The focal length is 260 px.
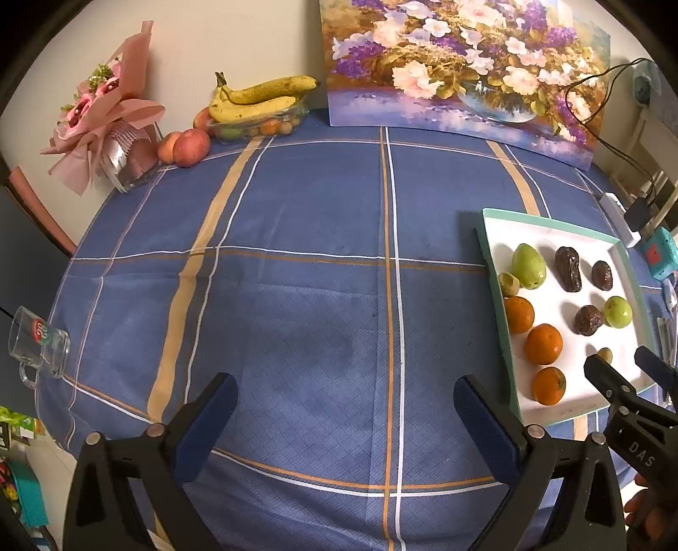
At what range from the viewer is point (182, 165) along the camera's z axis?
1.242 ft

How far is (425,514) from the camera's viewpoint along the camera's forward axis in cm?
14.9

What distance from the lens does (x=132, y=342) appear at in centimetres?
23.6

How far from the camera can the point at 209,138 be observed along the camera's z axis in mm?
390

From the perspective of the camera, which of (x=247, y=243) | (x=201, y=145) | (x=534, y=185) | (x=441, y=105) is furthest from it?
(x=201, y=145)

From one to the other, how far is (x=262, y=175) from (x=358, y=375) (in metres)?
0.307

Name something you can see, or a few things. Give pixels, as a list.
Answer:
- flower painting (462, 64)

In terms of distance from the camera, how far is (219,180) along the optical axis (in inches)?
13.69

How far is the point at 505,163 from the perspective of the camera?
33.2 centimetres

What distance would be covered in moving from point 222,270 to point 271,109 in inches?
12.09

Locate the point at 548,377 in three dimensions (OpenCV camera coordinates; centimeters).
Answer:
(18.2, 7.0, 17.0)

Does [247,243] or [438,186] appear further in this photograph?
[438,186]

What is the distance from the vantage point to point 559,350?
174 millimetres

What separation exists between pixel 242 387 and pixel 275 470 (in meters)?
0.080

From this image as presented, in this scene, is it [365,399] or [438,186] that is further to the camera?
[438,186]

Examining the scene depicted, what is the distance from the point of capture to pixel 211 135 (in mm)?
394

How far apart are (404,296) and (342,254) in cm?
7.9

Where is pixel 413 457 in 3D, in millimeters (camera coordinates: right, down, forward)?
(57, 129, 176)
